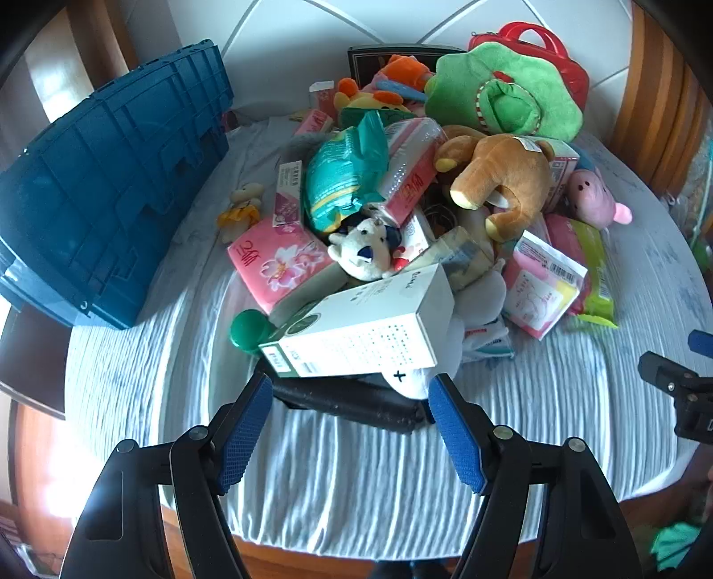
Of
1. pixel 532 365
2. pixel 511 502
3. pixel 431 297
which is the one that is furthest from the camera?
pixel 532 365

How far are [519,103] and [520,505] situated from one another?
398mm

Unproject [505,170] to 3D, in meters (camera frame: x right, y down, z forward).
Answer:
(0.136, -0.119, 0.194)

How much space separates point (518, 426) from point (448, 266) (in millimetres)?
164

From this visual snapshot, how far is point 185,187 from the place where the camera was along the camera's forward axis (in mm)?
396

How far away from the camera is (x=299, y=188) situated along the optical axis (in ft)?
0.925

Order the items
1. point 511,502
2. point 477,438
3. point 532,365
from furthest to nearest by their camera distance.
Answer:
1. point 532,365
2. point 477,438
3. point 511,502

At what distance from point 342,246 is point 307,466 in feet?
0.668

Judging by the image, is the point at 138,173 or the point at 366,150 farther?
the point at 138,173

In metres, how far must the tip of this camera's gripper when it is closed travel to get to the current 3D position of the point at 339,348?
0.046

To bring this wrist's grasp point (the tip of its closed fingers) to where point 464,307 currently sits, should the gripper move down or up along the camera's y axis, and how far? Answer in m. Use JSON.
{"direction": "up", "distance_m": 0.033}

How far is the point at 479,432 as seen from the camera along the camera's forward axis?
74 millimetres

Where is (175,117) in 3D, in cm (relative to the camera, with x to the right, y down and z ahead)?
(-28.6, -30.5, 30.0)

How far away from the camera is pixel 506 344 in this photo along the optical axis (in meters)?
0.236

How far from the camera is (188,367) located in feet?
0.921

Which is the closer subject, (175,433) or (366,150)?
(366,150)

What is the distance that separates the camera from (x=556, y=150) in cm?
23.5

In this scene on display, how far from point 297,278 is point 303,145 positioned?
0.649ft

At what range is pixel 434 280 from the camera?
173 millimetres

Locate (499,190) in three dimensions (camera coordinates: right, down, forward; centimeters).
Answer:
(14.1, -10.9, 21.9)

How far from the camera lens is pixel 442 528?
0.170 meters

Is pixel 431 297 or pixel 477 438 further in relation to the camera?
pixel 431 297

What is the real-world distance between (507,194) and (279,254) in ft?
0.774

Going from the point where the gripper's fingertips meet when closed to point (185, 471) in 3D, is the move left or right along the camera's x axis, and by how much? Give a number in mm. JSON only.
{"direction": "left", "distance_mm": 45}

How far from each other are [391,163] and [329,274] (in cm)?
12.1

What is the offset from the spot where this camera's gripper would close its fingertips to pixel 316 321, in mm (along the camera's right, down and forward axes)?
(-25, -23, 70)

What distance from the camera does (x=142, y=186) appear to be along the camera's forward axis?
10.65 inches
